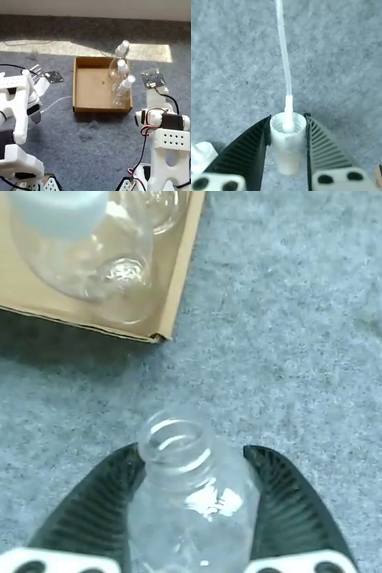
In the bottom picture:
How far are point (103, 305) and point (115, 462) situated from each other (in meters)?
0.105

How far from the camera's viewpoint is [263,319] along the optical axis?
0.198 metres

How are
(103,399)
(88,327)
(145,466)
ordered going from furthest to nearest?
1. (103,399)
2. (88,327)
3. (145,466)

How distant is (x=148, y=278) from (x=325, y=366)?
0.110 metres

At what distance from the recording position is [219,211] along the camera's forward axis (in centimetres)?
19.5

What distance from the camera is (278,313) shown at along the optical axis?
0.199m

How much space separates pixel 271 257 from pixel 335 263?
0.037 metres

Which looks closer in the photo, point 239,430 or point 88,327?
point 88,327

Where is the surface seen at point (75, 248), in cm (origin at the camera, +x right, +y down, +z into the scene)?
(-5.8, -6.7, 18.6)

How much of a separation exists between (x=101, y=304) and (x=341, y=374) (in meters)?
0.139

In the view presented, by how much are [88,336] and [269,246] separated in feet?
0.364

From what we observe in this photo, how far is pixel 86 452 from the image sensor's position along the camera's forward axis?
0.197m

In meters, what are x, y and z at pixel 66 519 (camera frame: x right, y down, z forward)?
(-0.029, 0.032, 0.086)

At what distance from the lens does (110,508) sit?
0.313 ft

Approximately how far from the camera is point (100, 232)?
0.184 meters

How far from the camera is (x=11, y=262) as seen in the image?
19.0 centimetres

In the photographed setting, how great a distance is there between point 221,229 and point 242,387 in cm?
8.7

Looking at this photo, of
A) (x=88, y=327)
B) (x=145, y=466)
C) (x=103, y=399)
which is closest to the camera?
(x=145, y=466)

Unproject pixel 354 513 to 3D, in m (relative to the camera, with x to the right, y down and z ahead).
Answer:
(0.096, 0.077, 0.206)

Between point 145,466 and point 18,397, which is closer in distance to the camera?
point 145,466

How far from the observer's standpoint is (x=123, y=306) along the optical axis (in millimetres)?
192

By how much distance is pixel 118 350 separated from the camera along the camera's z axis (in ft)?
0.643

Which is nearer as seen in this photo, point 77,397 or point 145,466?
point 145,466
